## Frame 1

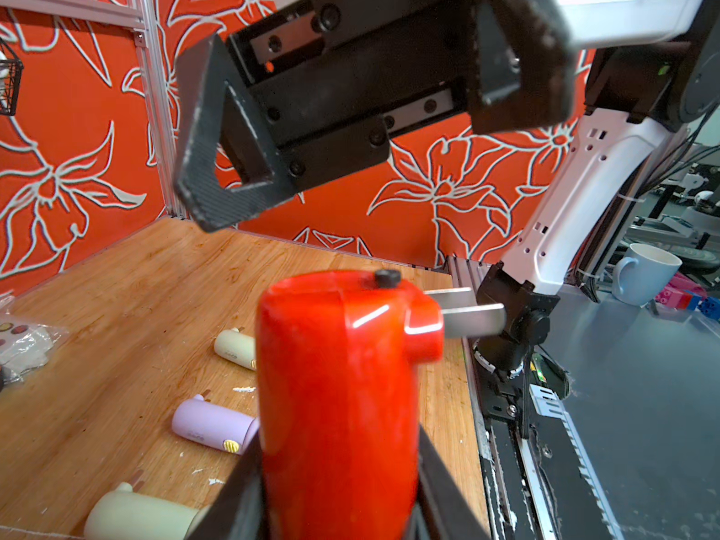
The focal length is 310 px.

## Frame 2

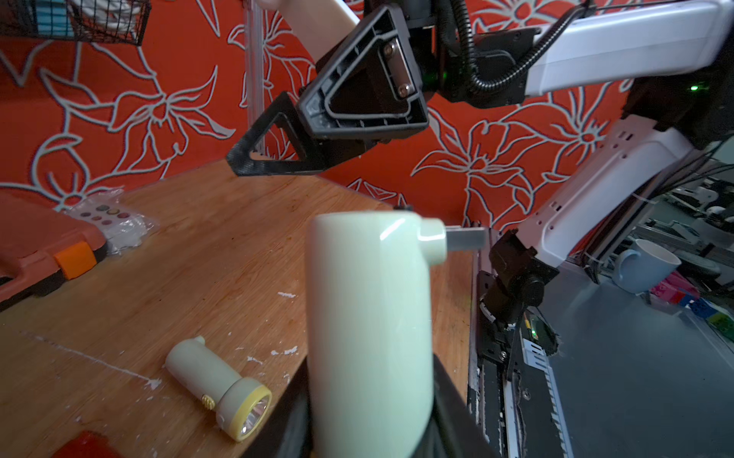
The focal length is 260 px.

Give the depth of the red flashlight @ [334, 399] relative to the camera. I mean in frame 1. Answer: about 5.8 cm
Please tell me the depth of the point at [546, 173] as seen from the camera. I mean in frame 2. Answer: about 63.5 cm
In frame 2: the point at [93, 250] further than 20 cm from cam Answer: yep
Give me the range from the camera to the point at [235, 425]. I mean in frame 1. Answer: about 31.7 cm
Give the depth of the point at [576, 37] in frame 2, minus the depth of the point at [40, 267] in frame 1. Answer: -29.3 cm
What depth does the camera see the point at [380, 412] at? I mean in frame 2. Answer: about 6.2 cm
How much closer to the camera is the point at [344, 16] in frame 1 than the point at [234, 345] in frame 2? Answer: 21.7 cm
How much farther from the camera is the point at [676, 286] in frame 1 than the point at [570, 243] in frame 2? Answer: 36.9 cm
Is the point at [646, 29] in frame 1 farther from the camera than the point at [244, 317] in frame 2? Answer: nope
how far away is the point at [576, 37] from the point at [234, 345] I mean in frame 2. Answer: about 47.8 cm
